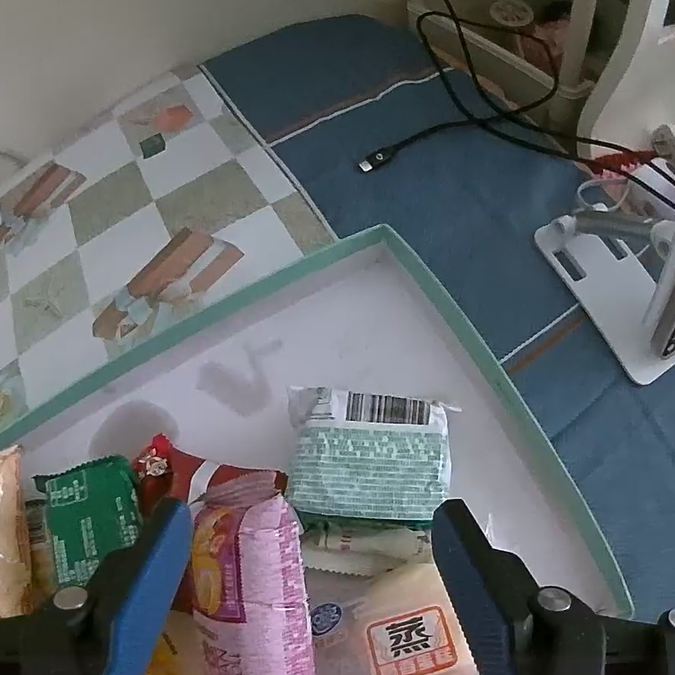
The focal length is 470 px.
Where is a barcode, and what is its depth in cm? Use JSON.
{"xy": [386, 411], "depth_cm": 18.3}
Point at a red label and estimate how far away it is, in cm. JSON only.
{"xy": [410, 646], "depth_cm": 14.6}
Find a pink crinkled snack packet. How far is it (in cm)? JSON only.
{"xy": [261, 608], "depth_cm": 14.1}
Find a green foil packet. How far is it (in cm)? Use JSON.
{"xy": [93, 516], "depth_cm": 18.4}
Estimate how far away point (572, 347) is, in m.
0.228
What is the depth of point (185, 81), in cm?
34.9
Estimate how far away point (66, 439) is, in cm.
24.9
